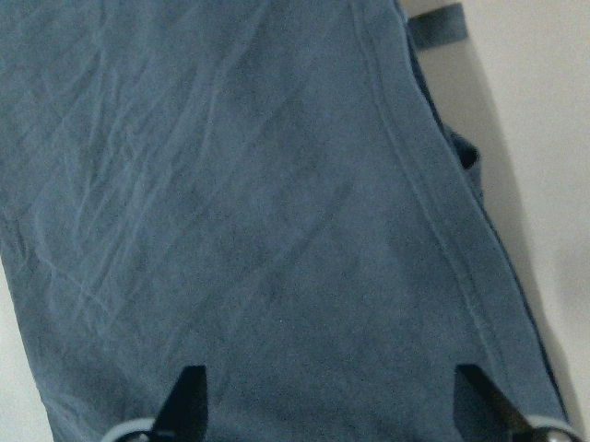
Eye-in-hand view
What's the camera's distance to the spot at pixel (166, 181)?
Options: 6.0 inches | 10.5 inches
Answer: 10.5 inches
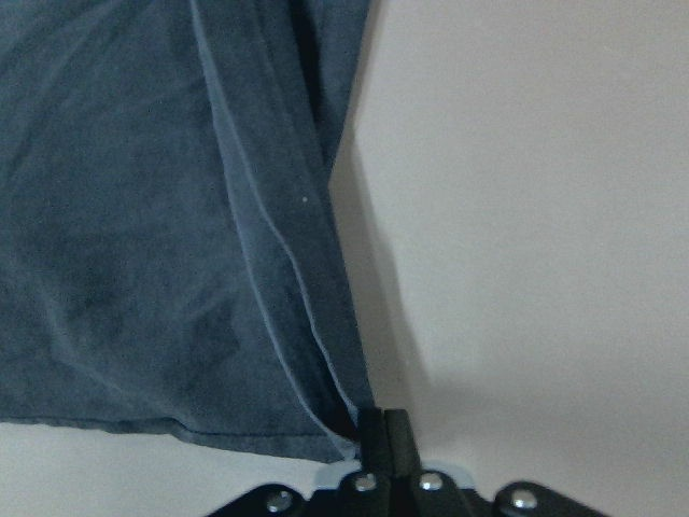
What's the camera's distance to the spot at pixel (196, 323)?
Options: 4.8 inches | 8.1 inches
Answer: 8.1 inches
